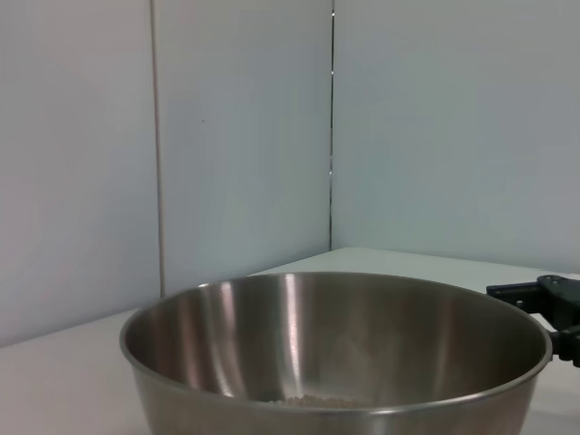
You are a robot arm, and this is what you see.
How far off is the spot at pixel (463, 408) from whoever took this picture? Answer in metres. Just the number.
0.220

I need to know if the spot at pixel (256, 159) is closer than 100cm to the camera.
Yep.

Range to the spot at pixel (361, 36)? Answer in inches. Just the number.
36.7

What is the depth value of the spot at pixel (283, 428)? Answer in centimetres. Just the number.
21.5

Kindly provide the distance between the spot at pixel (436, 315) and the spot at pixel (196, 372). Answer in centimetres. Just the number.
15.4

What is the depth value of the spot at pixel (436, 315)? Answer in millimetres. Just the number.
375

